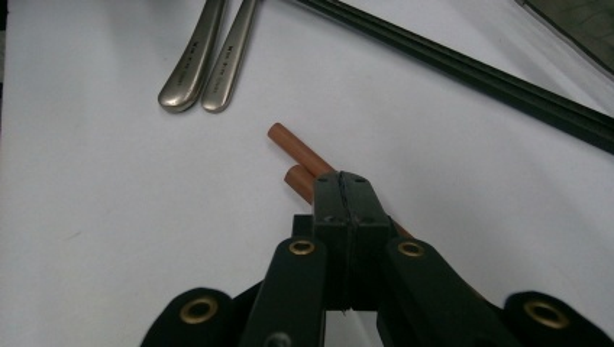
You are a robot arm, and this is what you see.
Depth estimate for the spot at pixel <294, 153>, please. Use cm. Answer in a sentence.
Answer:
Its depth is about 12.8cm.
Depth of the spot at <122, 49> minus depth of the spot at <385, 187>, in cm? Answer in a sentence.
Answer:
The spot at <122, 49> is 5.0cm farther back.
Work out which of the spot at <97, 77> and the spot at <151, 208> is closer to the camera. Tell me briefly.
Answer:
The spot at <151, 208>, I think.
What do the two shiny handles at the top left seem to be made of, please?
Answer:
They seem to be made of metal.
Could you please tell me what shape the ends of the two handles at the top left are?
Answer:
Rounded and slightly flared
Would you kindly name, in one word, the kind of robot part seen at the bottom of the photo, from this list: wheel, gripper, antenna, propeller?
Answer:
Gripper
